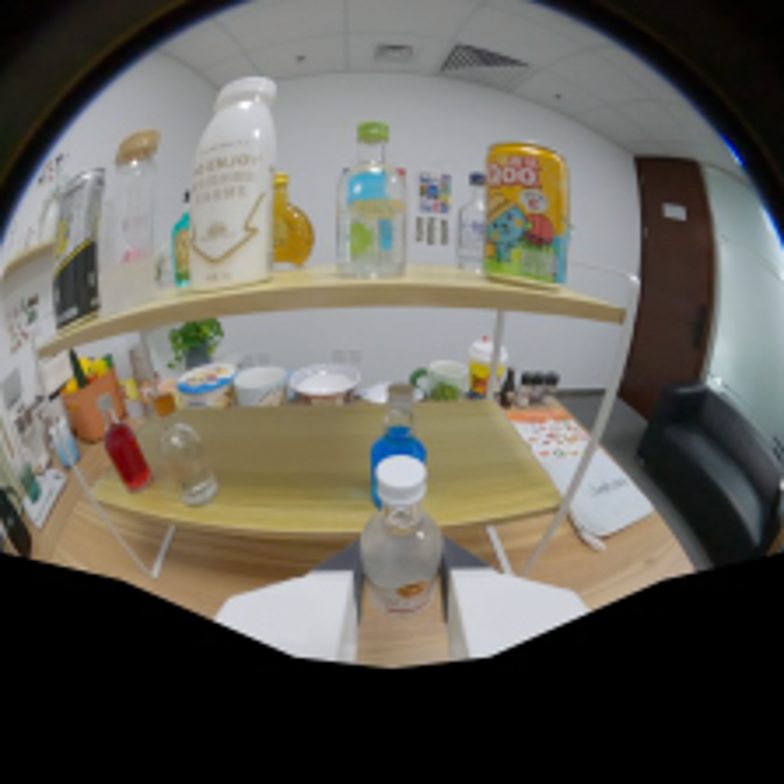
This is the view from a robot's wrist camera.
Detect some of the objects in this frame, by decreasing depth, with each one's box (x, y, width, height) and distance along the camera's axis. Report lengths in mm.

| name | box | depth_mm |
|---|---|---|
| green potted plant | [168, 318, 56, 53] | 1189 |
| white bowl | [357, 382, 67, 20] | 670 |
| white bowl | [290, 364, 70, 42] | 645 |
| yellow glass bottle | [273, 172, 42, 94] | 225 |
| empty clear glass bottle | [458, 172, 28, 101] | 224 |
| blue liquid bottle | [371, 385, 56, 123] | 206 |
| empty clear glass bottle | [154, 392, 63, 112] | 192 |
| clear bottle with green cap | [336, 122, 70, 158] | 131 |
| yellow drink can | [483, 144, 87, 143] | 126 |

